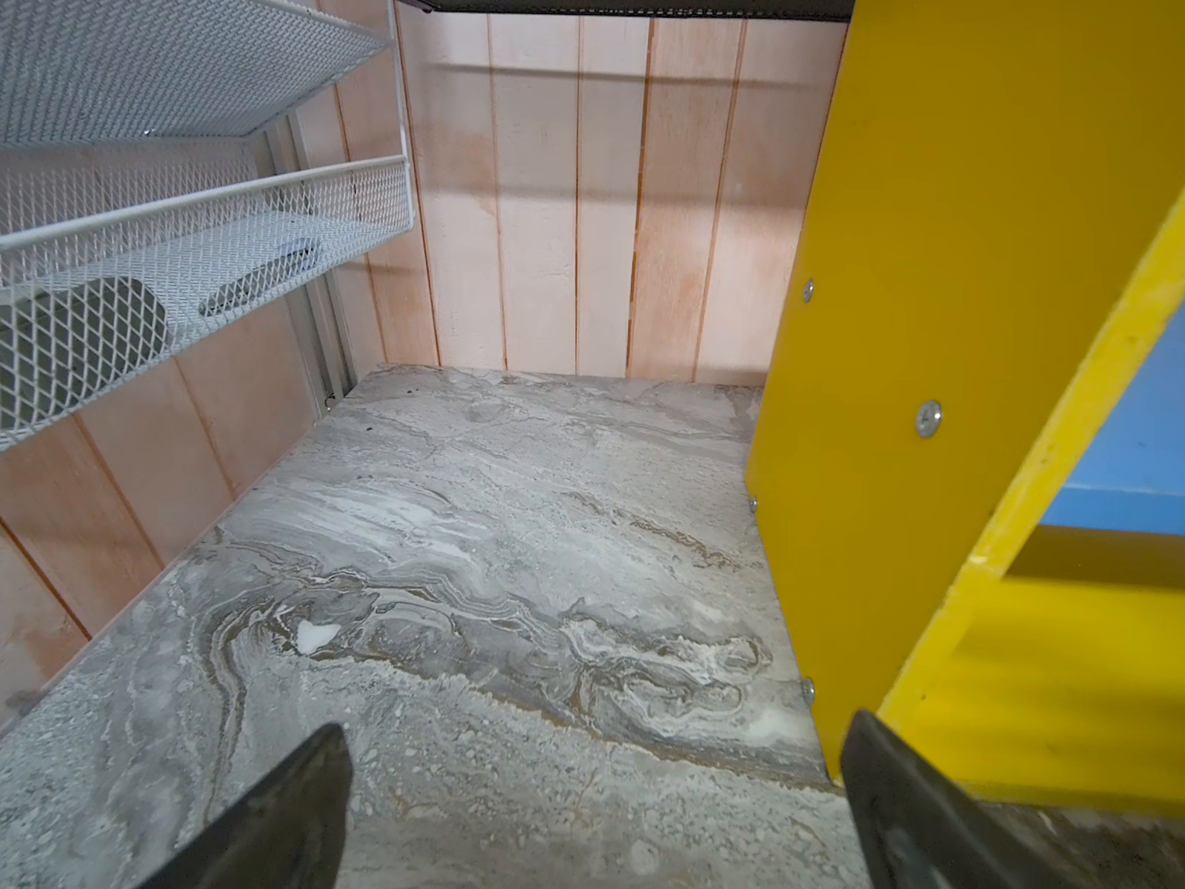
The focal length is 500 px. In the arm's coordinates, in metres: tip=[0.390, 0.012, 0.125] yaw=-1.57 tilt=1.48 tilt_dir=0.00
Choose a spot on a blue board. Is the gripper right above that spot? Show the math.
Blue board: pixel (1174, 489)
Where the gripper would land: below the picture
Offset right in the picture ≈ 0.140 m
Offset up in the picture ≈ 0.045 m
Picture right, in the arm's axes = (cos(yaw), sin(yaw)) = (cos(-1.57), sin(-1.57)) = (0.001, -1.000)
Picture up, in the arm's axes = (-sin(yaw), cos(yaw)) = (1.000, 0.001)
Move = offset right × picture right + offset up × picture up = 0.140 × (0.001, -1.000) + 0.045 × (1.000, 0.001) = (0.045, -0.140) m
Target = tip + move = (0.390, 0.012) + (0.045, -0.140) = (0.435, -0.128) m
Length of the move = √(0.045² + (-0.140)²) = 0.147 m
Lined up (within 0.02 m)? 0.147 ≥ 0.02, so no
